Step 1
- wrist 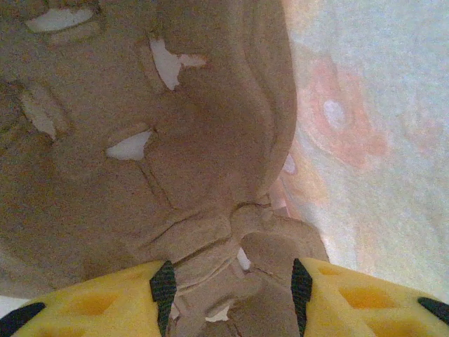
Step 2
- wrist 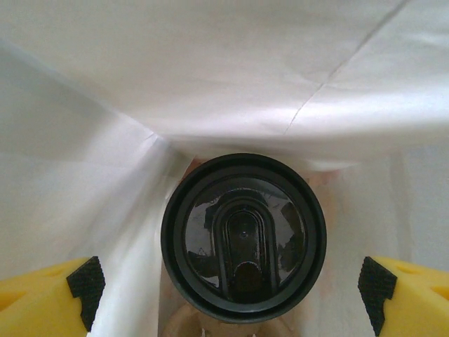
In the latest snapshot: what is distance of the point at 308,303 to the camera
25.1 centimeters

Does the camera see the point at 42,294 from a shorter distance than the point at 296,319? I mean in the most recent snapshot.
yes

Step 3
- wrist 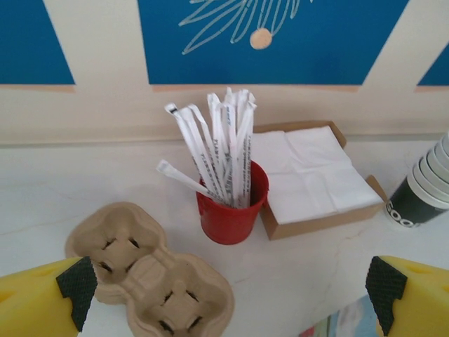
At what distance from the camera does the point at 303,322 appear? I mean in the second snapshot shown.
25.0 centimeters

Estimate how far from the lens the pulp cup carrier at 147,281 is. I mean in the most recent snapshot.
31.6 centimeters

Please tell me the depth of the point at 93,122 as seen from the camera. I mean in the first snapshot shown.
10.8 centimeters

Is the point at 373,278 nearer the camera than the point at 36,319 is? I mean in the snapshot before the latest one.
no

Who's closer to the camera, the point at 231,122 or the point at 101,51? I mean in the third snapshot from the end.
the point at 101,51

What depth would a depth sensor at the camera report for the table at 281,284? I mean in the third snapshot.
41.8 centimeters

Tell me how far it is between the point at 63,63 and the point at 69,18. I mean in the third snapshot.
7.7 centimeters

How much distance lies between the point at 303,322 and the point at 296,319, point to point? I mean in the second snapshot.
0.8 centimeters

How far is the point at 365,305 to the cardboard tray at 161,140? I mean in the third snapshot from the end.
9.4 centimeters

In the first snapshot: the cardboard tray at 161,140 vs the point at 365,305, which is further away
the cardboard tray at 161,140

